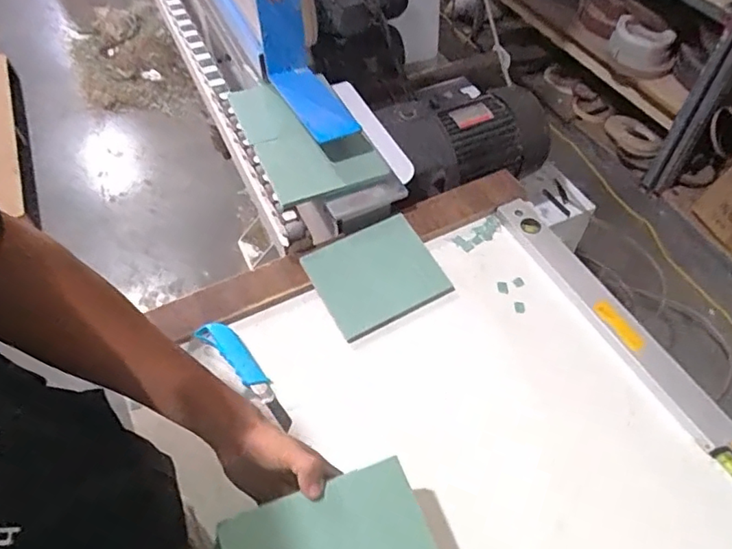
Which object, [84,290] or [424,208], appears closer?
[84,290]

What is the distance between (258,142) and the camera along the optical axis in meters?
0.939

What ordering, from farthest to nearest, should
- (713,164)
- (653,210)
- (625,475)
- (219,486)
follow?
(653,210) > (713,164) > (625,475) > (219,486)

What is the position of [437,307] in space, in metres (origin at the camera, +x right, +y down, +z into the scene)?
(0.111, 0.051, 0.824)

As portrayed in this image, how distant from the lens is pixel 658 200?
6.892ft

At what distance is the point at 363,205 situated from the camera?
35.07 inches

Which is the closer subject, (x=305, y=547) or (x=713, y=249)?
(x=305, y=547)

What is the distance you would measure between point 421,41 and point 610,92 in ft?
3.798

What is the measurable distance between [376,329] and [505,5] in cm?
236.1

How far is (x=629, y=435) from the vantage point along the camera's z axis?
698 mm

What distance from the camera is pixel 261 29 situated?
95.4 cm

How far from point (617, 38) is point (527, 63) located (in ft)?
1.978

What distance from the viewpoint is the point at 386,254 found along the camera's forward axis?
2.789 ft

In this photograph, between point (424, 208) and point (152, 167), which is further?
point (152, 167)

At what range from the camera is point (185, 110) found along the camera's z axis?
7.768 feet

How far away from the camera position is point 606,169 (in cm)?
223.3

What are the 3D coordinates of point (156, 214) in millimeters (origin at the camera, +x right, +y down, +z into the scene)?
(-837, -240, 2150)

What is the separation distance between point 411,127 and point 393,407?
55.1 cm

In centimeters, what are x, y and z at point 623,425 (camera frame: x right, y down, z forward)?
(34.4, 20.1, 70.2)

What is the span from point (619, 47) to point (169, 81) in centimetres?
191.7

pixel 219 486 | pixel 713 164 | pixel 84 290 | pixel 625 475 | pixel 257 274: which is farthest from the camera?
pixel 713 164

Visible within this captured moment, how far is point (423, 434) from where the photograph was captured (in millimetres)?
748

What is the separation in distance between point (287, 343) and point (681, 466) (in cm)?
55.0
